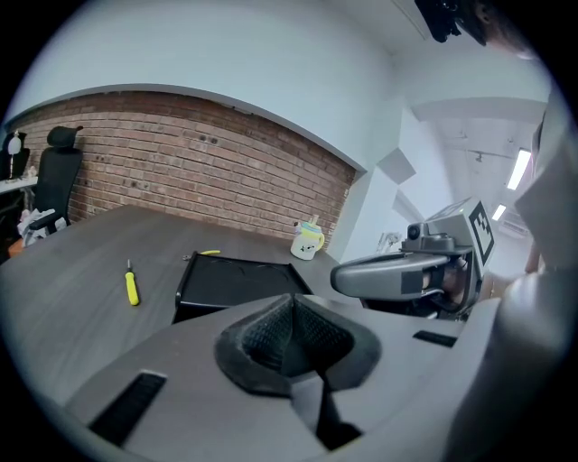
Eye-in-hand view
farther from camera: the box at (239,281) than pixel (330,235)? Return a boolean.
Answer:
false
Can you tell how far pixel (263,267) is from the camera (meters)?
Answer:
0.318m
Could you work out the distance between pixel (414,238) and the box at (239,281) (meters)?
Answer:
0.283m
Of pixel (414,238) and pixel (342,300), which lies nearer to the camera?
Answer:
pixel (414,238)
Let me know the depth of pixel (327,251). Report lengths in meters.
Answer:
1.188m
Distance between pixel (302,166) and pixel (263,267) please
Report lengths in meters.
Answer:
0.784m
